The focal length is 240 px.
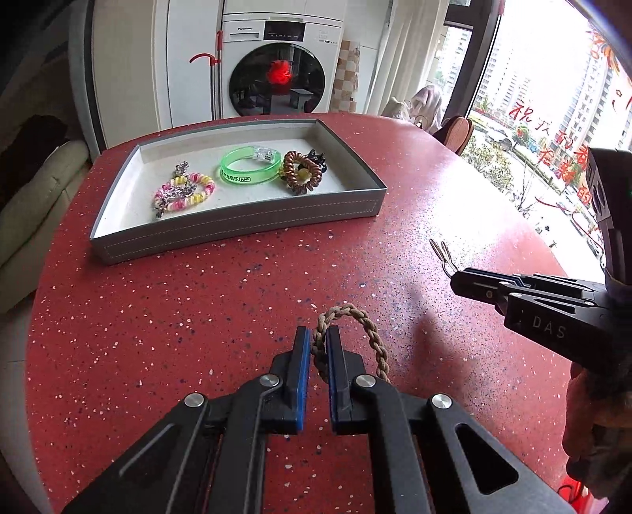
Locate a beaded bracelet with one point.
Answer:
(183,194)

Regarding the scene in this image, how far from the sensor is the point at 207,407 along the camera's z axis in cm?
6.2

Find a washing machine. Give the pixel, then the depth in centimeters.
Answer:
(276, 75), 89.8 centimeters

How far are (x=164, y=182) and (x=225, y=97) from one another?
1.004 metres

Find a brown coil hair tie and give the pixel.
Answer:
[301, 178]

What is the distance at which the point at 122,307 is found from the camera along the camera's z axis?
0.149 metres

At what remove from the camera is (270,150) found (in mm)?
272

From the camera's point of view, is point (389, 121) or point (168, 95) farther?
point (168, 95)

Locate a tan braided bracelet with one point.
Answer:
(369,331)

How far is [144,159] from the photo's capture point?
10.60 inches

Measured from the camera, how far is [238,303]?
17.1 centimetres

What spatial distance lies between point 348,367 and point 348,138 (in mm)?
400

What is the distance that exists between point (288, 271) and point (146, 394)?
14.4 cm

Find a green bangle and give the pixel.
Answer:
(248, 169)

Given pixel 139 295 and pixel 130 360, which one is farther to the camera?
pixel 139 295

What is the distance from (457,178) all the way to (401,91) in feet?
3.006

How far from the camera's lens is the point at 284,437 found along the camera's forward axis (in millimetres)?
119

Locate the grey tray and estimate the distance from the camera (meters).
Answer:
(236, 227), 0.199 meters

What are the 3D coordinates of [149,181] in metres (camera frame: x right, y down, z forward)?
(-0.219, -0.114, 0.245)

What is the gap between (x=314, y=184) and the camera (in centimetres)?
24.2

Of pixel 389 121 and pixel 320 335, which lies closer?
pixel 320 335

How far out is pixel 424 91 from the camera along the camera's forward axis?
697mm

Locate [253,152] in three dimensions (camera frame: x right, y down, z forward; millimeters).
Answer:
(-84, -152, 282)
